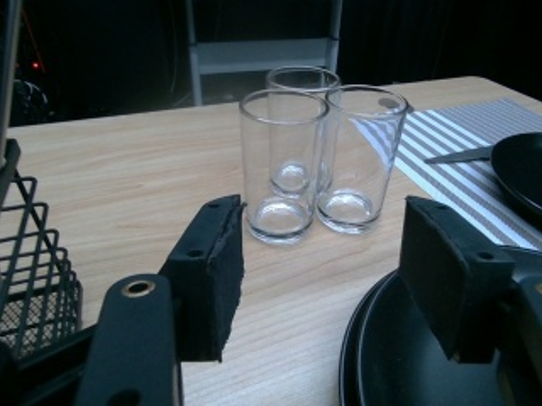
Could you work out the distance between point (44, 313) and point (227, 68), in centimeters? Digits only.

179.2

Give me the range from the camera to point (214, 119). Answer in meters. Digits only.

0.493

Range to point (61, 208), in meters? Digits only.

0.337

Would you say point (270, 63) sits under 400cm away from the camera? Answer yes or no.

Yes.

